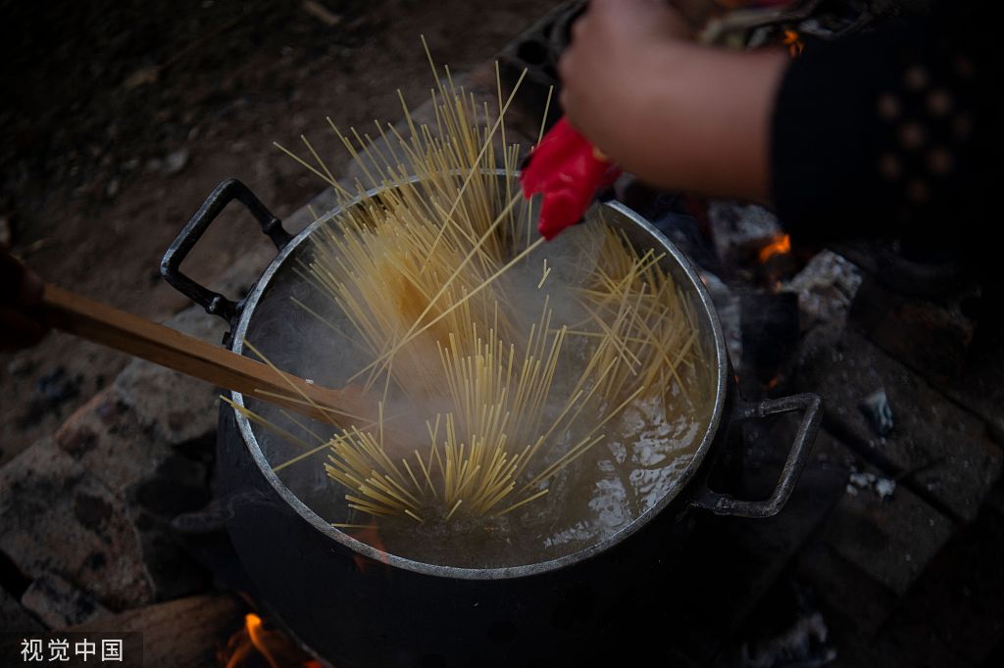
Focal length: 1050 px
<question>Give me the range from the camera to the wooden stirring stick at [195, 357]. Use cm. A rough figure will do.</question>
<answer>68 centimeters</answer>
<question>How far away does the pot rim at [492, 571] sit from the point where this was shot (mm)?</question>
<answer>685 millimeters</answer>
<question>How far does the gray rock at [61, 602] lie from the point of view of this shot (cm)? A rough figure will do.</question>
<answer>102 centimeters</answer>
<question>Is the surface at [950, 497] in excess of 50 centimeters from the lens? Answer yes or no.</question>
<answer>Yes</answer>
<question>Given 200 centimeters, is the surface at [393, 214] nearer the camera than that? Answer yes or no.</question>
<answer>Yes</answer>
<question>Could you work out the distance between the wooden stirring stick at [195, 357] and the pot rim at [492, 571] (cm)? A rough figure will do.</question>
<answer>24 centimeters</answer>
